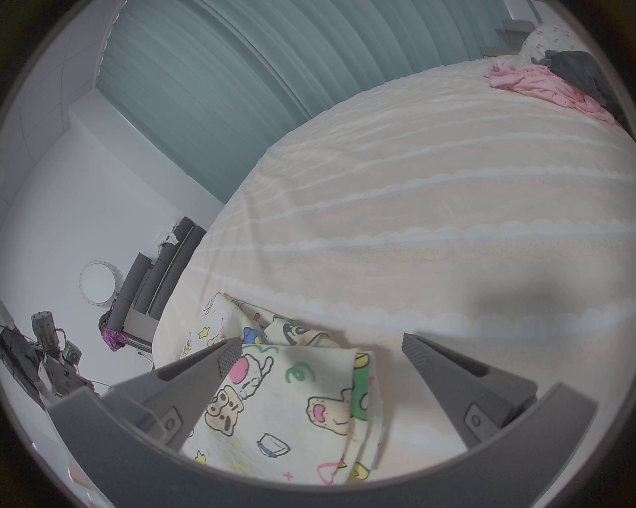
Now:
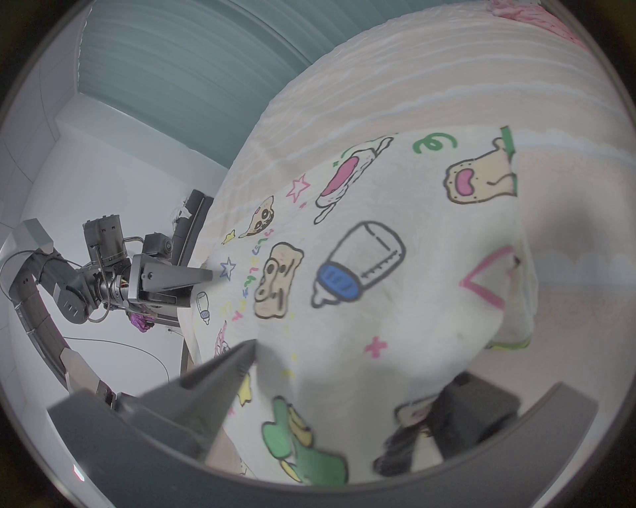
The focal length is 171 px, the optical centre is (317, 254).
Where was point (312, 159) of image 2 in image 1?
[281, 268]
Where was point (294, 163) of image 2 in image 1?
[268, 260]
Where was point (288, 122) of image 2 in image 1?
[274, 195]
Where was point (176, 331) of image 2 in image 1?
[146, 356]
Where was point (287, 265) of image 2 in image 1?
moved
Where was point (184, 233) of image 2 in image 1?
[168, 259]
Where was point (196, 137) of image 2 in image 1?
[195, 166]
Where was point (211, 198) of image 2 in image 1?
[200, 230]
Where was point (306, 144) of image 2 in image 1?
[281, 243]
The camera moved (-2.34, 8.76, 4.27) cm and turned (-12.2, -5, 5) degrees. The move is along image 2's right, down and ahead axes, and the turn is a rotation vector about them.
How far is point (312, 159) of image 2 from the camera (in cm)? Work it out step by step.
In image 1: (281, 268)
Lens distortion: too large to triangulate
Estimated depth ~ 19.2 cm
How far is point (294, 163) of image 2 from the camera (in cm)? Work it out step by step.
In image 1: (268, 260)
Lens distortion: too large to triangulate
Estimated depth ~ 22.2 cm
